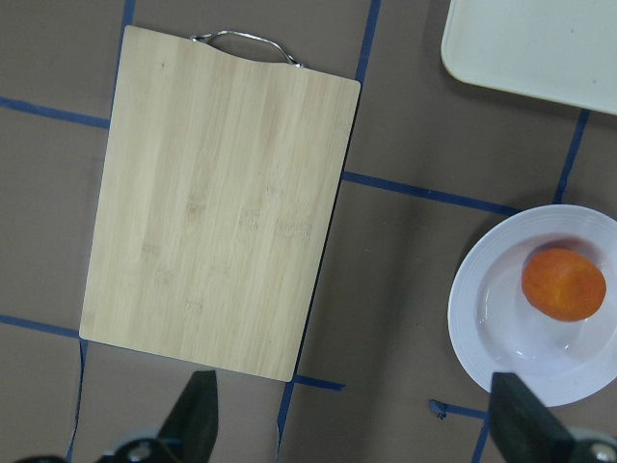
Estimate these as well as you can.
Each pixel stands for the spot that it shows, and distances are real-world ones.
| line length the point at column 407, row 223 to the point at column 305, row 216 | 0.114 metres |
| line length the point at column 479, row 362 to the point at column 599, row 175 | 0.242 metres |
| line length the point at column 183, row 313 to the point at column 353, row 449 | 0.260 metres |
| the point at column 183, row 313 depth from viewpoint | 0.494 metres |
